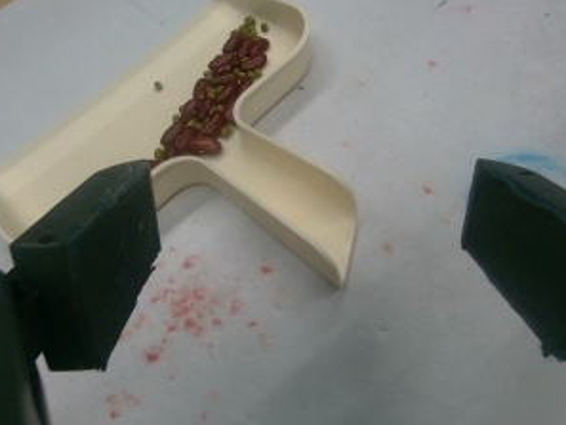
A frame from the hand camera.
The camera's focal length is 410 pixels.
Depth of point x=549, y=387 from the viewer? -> 116mm.
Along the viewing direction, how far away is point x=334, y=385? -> 128mm.
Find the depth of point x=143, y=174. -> 94mm.
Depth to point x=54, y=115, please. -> 237mm.
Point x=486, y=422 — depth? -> 115mm.
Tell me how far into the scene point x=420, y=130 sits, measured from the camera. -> 173mm.
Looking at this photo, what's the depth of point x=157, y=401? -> 138mm.
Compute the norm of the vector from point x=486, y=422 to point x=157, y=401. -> 102mm.
